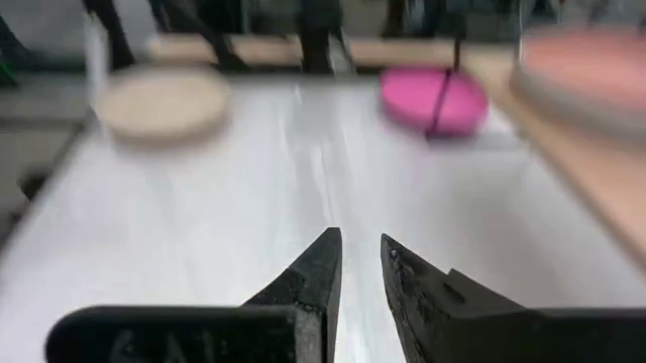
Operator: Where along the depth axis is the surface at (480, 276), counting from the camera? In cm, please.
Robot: 34.4 cm
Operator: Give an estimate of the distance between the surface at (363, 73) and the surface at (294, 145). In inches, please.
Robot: 10.4 in
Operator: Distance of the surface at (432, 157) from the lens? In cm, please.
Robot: 47.7 cm
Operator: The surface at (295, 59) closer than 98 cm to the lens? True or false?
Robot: true
